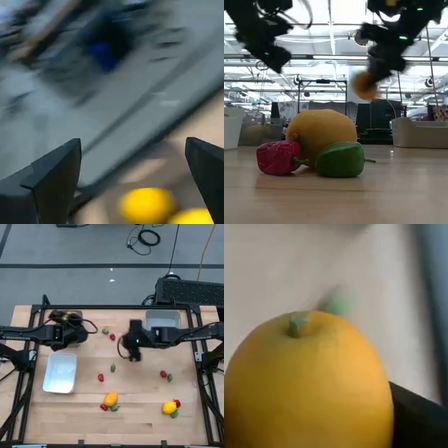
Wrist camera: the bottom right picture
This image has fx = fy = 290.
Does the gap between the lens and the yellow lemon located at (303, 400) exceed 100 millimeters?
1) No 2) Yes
1
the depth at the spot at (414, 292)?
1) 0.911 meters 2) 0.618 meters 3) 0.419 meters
3
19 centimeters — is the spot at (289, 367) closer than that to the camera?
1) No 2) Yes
2
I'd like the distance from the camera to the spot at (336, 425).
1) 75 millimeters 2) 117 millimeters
1
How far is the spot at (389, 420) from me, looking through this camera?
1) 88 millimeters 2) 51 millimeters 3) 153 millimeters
1
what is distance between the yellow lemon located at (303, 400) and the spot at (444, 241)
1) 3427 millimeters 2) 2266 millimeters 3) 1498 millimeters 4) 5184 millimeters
2
